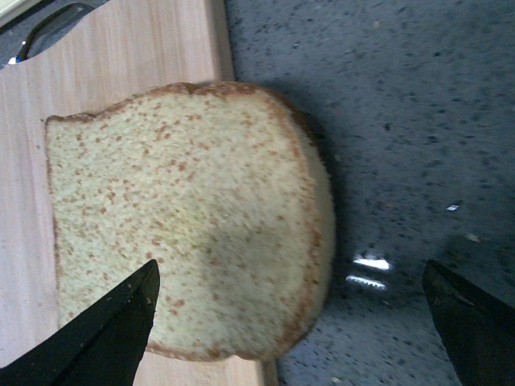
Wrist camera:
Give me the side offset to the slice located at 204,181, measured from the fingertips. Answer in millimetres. left by 27 mm
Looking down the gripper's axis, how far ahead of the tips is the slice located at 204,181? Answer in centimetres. approx. 2.8 cm
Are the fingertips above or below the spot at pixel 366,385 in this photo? above
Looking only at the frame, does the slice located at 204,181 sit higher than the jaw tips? yes
